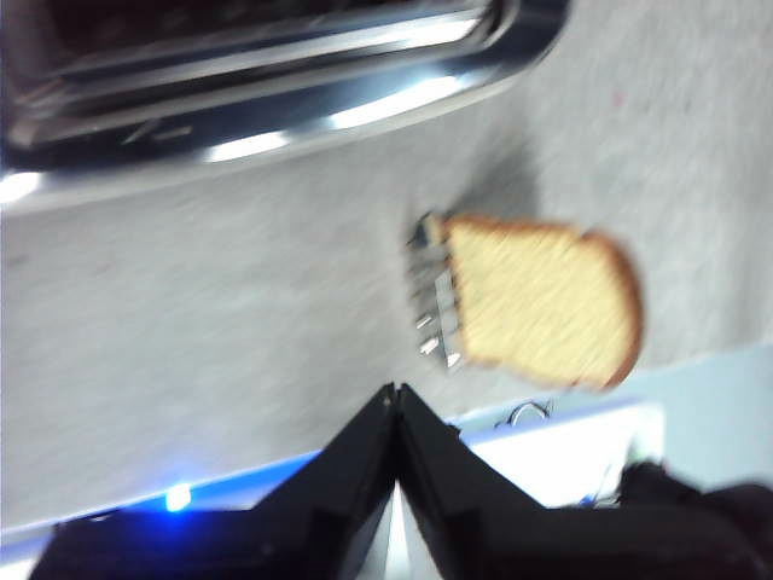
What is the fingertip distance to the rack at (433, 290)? roughly 0.288 m
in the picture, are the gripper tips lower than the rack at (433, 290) yes
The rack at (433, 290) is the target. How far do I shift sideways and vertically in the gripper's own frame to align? 0.029 m to the right, 0.075 m down
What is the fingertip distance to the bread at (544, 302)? roughly 0.247 m
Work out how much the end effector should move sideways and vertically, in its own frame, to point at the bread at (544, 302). 0.097 m to the right, 0.061 m down
